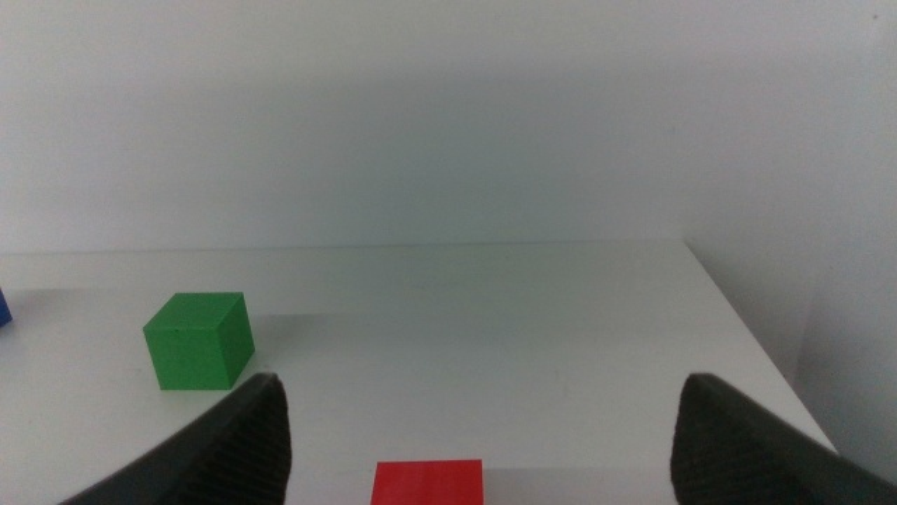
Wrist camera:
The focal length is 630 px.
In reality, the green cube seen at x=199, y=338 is 0.071 m wide.
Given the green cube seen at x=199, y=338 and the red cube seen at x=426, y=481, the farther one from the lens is the green cube.
